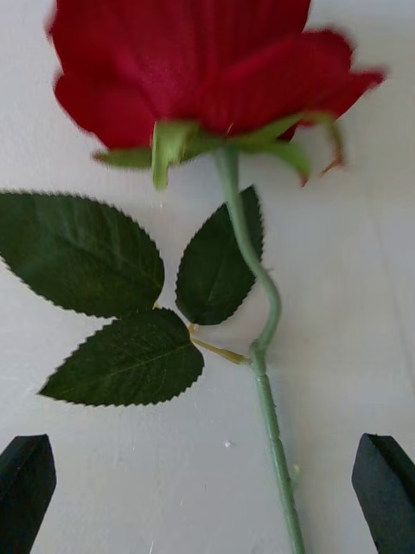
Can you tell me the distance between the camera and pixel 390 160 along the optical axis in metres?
0.15

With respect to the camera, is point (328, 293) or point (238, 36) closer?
point (238, 36)

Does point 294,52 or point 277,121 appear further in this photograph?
point 277,121

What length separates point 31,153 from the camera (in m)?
0.14

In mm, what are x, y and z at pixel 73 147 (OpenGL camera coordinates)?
(-54, 53, -138)

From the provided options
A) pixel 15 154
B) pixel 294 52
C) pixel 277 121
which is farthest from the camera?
pixel 15 154

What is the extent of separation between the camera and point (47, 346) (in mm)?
142

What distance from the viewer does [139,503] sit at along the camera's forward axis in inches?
5.86

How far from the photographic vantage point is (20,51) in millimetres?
135

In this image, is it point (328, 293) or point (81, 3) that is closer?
point (81, 3)

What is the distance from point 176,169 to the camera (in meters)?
0.14

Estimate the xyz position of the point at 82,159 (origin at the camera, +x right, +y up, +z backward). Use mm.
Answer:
(-51, 48, -139)

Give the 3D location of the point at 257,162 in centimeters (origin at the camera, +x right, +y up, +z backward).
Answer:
(2.2, 4.9, -14.4)

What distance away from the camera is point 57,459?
0.477 feet

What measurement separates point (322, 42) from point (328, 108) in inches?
1.04

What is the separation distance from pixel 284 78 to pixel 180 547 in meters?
0.19

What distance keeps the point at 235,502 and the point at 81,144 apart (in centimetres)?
17.0

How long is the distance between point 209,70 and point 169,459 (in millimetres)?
148

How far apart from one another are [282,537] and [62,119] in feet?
0.68

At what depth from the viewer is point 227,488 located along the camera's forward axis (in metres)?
0.15

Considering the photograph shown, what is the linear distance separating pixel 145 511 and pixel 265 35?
181 mm

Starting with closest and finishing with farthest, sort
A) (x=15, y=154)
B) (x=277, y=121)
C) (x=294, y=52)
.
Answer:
(x=294, y=52)
(x=277, y=121)
(x=15, y=154)

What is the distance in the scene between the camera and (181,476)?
149 millimetres
